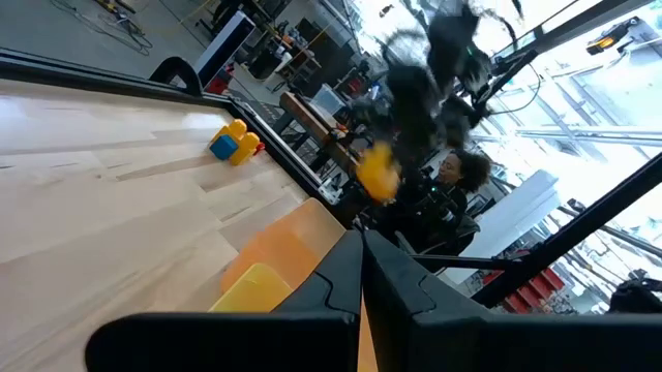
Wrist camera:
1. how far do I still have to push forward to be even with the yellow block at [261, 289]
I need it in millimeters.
Around 154 mm to go.
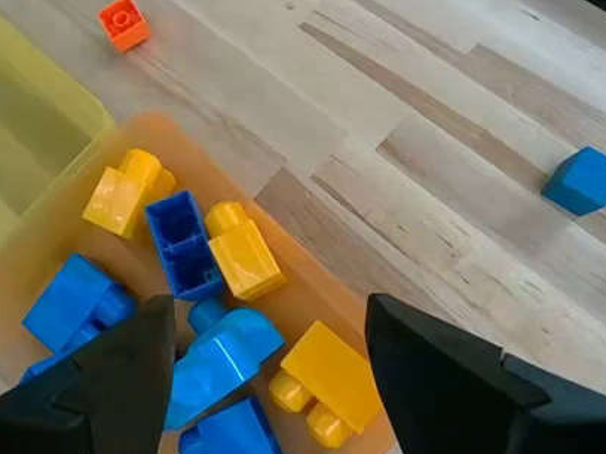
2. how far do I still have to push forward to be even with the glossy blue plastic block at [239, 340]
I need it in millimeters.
Around 159 mm to go.
